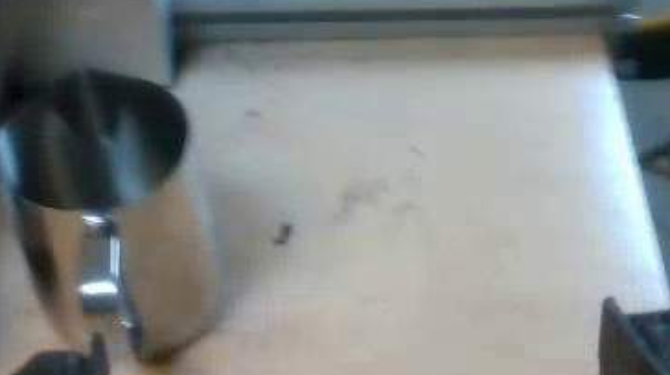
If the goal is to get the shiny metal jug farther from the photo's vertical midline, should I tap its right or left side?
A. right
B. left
A
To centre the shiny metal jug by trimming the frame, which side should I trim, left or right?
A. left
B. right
B
